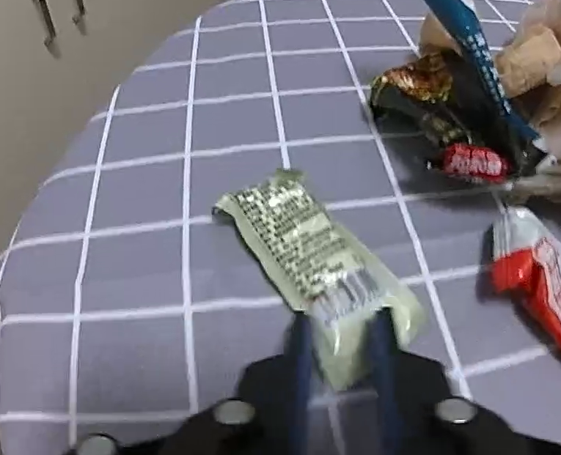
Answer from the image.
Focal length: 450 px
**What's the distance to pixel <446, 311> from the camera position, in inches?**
5.1 inches from the camera.

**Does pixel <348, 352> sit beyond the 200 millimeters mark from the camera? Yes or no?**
no

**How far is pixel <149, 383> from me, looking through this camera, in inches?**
Estimated at 4.8 inches.

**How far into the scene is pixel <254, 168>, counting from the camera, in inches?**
That's 6.6 inches.

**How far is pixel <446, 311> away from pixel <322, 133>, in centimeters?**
About 8.7 centimeters.

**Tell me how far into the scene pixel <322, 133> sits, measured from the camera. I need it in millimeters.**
Looks like 178 millimeters.

